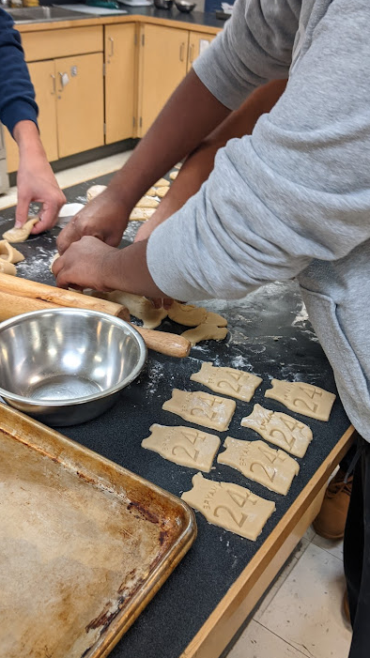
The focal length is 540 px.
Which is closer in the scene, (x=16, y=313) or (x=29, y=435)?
(x=29, y=435)

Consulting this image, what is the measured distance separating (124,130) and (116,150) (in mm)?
183

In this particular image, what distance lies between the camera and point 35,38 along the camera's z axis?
11.5 ft

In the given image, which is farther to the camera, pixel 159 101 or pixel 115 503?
pixel 159 101

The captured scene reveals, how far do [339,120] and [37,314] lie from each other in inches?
26.0

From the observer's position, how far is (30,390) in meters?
0.97

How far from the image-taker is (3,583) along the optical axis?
61 centimetres

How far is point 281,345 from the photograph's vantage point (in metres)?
1.15

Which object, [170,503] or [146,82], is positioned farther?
[146,82]

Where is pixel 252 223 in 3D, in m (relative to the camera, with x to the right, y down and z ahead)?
(0.08, -0.12, 0.65)

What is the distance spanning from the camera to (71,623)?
0.57m

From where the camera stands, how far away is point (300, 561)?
1613 millimetres

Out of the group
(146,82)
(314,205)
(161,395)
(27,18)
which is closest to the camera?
(314,205)

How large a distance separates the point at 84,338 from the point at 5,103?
917 millimetres

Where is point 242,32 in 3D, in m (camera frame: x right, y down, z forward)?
(0.11, -0.57, 1.07)

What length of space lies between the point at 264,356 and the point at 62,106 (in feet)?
11.3

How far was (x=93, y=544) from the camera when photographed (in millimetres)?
654

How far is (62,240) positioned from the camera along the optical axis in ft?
4.14

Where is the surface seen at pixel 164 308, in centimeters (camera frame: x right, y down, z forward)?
(-4, -4, 119)

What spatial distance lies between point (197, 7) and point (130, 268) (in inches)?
191

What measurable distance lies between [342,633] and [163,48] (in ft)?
13.4

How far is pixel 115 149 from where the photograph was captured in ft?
15.4

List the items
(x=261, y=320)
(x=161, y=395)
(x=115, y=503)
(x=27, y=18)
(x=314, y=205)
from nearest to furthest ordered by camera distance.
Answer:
(x=314, y=205), (x=115, y=503), (x=161, y=395), (x=261, y=320), (x=27, y=18)
